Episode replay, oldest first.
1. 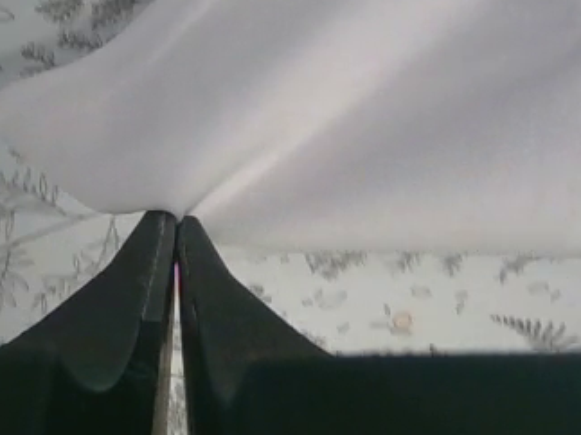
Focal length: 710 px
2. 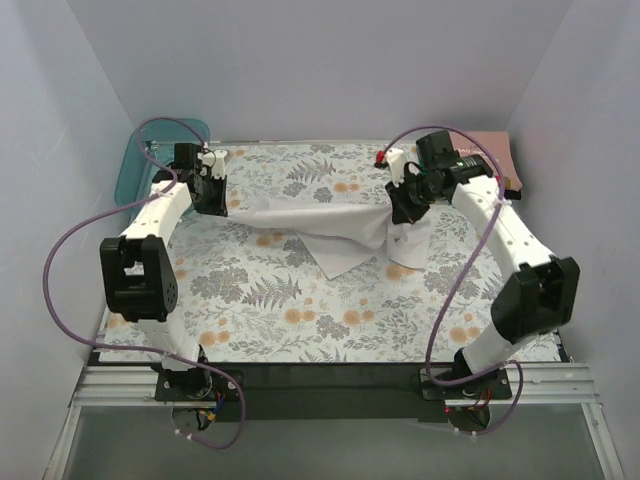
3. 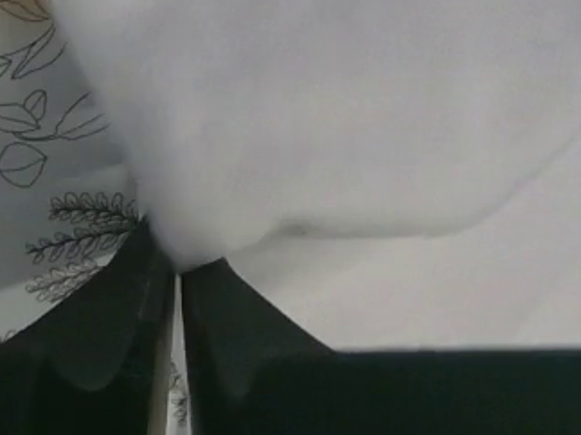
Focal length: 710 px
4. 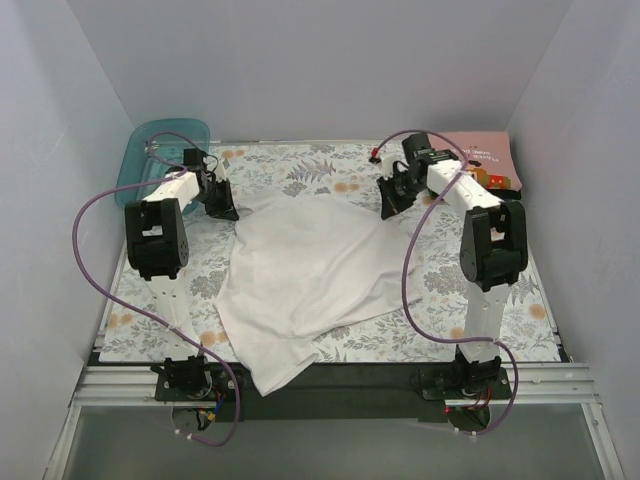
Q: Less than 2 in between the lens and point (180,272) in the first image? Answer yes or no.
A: No
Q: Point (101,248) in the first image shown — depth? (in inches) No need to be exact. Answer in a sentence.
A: By my estimate, point (101,248) in the first image shown is 10 in from the camera.
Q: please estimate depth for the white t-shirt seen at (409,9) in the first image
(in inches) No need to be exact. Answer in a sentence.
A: The white t-shirt seen at (409,9) in the first image is at a depth of 9 in.
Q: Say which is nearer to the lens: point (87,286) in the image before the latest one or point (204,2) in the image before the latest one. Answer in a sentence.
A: The nearer to the camera, of point (87,286) in the image before the latest one and point (204,2) in the image before the latest one, is point (87,286) in the image before the latest one.
